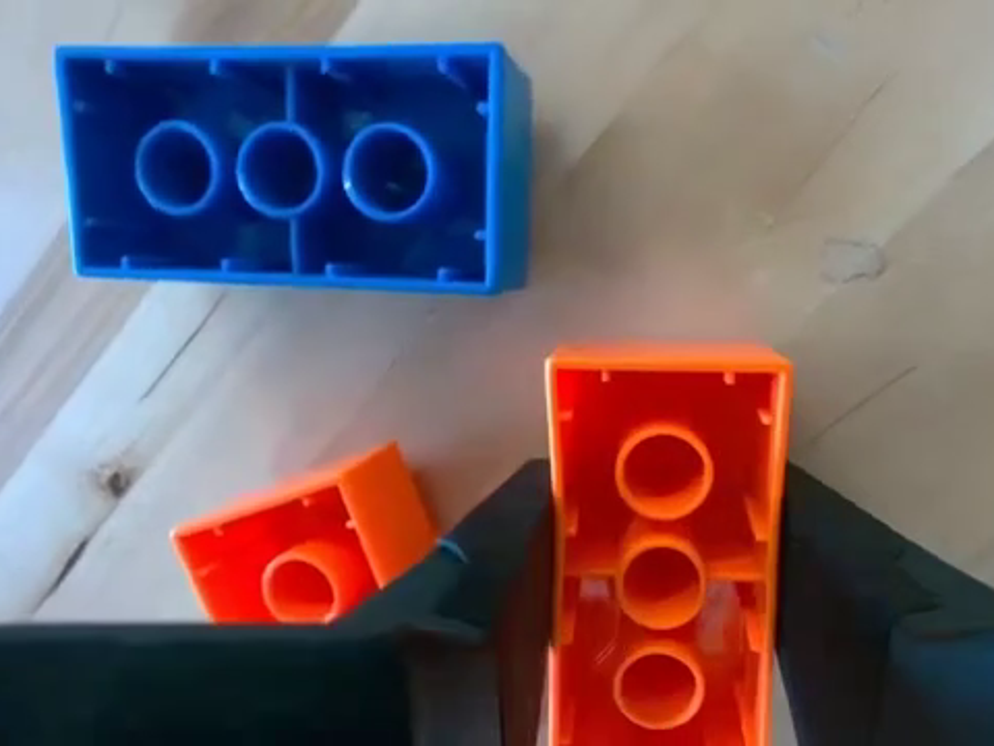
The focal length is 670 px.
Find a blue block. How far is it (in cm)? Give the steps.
Position in the image: (311, 166)
Edge pixels: (67, 168), (531, 168)
Size in pixels = 531 − 67 = 464 px
Actual size ≈ 6.5 cm
Depth = focal length × actual size / size in pixels = 670 × 6.5 / 464 = 9.4 cm
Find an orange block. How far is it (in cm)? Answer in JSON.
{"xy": [665, 413], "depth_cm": 9.0}
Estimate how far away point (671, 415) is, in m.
0.090
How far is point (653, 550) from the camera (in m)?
0.094
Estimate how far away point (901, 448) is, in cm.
10.3
